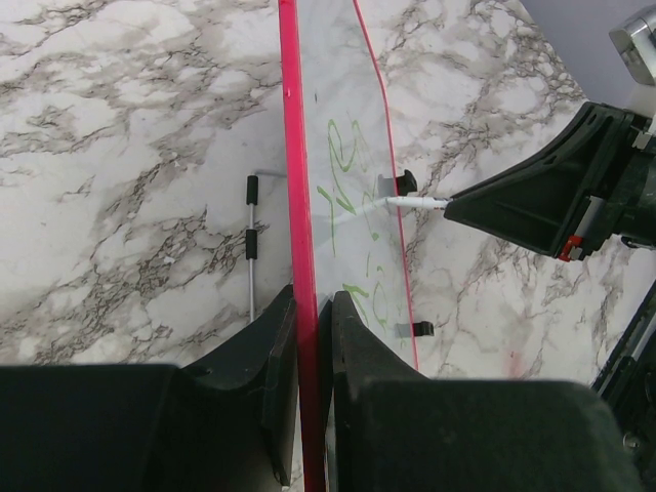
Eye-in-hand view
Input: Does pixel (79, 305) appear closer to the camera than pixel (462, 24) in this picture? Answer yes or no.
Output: yes
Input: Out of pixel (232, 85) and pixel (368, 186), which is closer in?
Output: Pixel (368, 186) is closest.
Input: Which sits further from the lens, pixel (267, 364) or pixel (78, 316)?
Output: Pixel (78, 316) is further away.
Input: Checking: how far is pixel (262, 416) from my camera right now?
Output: 0.071m or so.
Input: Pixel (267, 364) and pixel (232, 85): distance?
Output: Around 0.370m.
